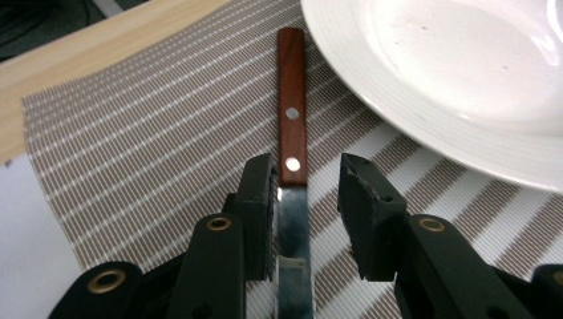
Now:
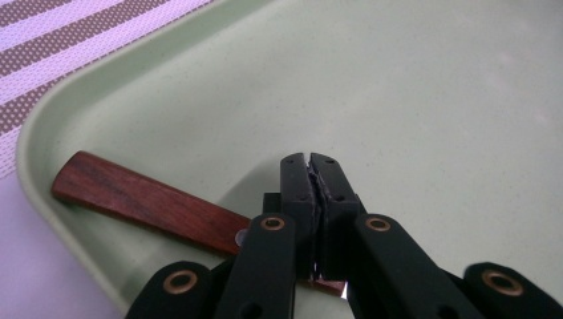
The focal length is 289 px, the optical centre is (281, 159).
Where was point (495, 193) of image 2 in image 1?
out of view
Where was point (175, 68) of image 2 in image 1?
out of view
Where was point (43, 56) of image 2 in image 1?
out of view
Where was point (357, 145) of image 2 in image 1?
out of view
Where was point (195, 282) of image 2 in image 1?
on the gripper
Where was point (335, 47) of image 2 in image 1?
out of view
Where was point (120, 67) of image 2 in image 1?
out of view
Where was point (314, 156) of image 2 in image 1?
on the gripper
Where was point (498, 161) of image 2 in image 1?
out of view
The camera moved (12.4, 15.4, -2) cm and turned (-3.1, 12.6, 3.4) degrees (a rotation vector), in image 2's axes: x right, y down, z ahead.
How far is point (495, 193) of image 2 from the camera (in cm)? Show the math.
Match in image 1: out of view, so can't triangulate
Depth ≈ 13.7 cm
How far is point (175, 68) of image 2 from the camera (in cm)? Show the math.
Match in image 1: out of view, so can't triangulate
Depth ≈ 12.7 cm
